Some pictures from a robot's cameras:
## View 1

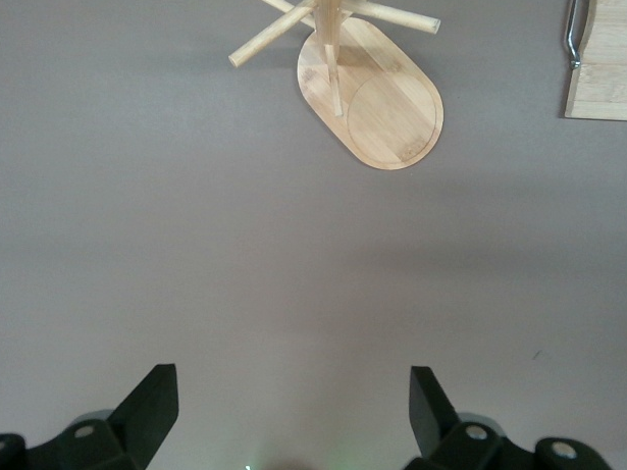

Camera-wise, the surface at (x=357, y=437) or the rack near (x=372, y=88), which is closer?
The rack near (x=372, y=88).
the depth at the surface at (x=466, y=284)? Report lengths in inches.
23.3 inches.
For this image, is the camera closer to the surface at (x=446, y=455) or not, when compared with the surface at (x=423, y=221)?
Yes.
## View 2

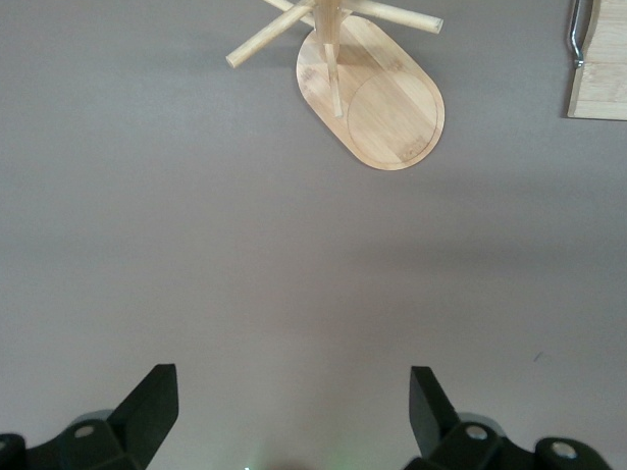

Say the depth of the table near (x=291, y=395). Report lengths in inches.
25.3 inches.
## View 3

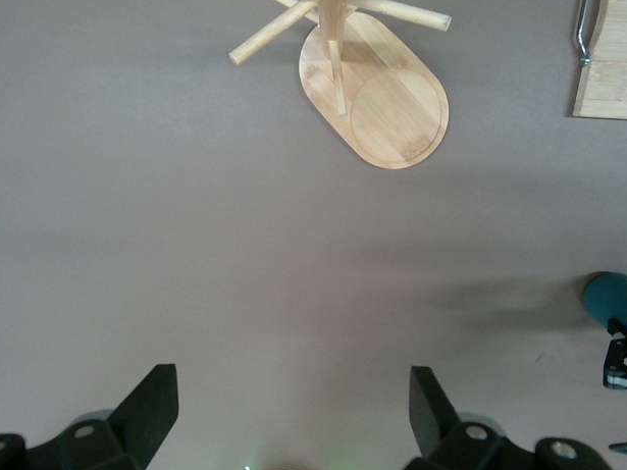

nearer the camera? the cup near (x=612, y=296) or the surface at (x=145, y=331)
The cup near (x=612, y=296).
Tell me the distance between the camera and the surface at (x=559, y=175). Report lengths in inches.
21.2 inches.
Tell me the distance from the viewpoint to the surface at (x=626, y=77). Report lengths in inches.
19.2 inches.
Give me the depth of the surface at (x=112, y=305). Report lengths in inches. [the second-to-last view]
24.3 inches.
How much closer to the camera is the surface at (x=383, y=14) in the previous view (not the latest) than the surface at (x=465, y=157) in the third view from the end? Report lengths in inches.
10.1 inches.
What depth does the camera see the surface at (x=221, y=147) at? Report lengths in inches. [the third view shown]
21.5 inches.
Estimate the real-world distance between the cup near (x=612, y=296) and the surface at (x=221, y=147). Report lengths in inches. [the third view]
22.1 inches.
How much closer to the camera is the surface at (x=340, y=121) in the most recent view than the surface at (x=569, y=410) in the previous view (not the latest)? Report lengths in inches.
4.2 inches.
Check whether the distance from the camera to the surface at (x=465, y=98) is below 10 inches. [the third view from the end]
No.
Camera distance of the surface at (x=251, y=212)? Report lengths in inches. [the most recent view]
22.3 inches.
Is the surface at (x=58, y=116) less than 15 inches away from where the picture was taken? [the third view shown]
No.
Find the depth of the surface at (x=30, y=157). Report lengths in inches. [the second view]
22.3 inches.
